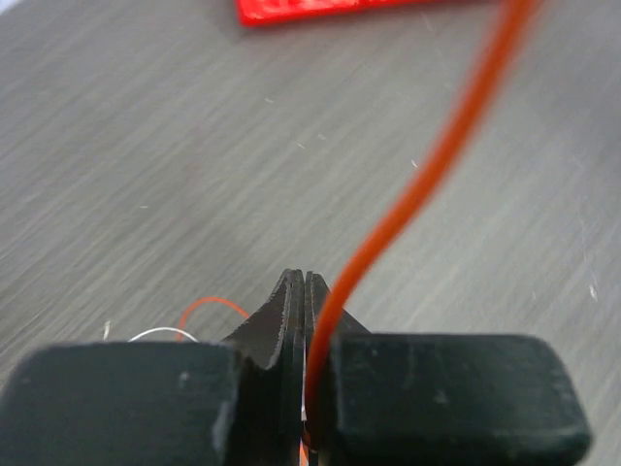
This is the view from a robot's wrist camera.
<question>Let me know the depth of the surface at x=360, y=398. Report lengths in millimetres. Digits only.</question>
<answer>32</answer>
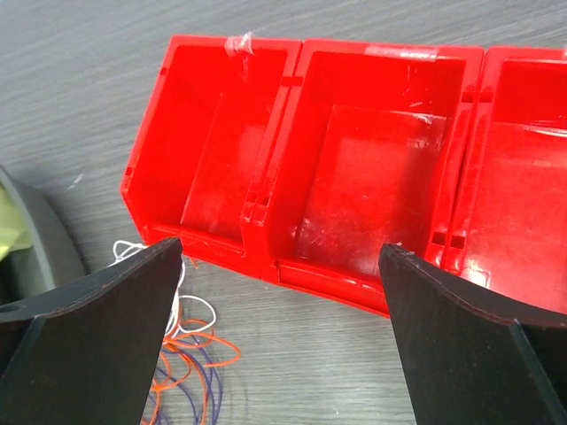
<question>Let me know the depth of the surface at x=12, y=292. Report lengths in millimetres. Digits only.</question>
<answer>390</answer>
